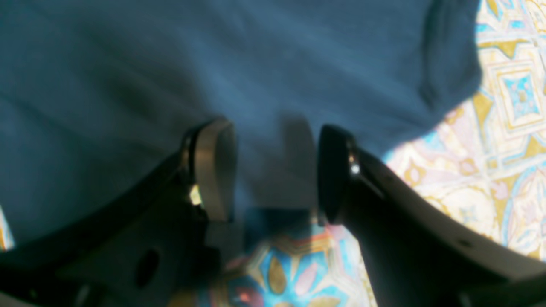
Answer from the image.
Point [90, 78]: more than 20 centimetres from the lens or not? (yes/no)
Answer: no
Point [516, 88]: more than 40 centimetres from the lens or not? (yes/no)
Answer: no
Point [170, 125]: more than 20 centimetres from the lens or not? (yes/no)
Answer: no
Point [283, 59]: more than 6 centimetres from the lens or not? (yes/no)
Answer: yes
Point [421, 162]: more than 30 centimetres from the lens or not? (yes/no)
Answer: no
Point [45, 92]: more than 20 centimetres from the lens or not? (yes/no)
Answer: no
